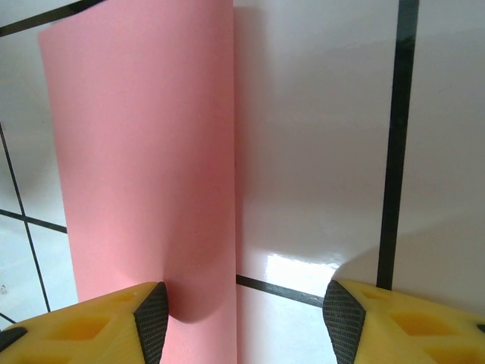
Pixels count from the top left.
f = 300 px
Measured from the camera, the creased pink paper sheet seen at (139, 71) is 10.0 cm away.
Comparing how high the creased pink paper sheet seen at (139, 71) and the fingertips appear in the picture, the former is higher.
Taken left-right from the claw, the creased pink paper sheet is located 3.7 cm left.
